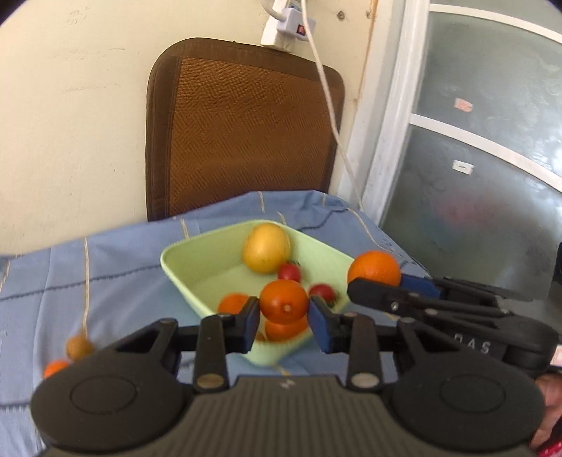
### With the small orange at pixel 283,302 as the goal, is the required motion of the pale green bowl at pixel 183,267 to the left or to the right in the image?
a: left b: right
b

### So to get the yellow fruit at pixel 267,248 to the small orange at pixel 283,302, are we moving it closer to the camera or farther from the camera?
a: farther b: closer
b

### Quick one: the yellow fruit at pixel 267,248 wider than 14 cm?
a: No b: Yes
a

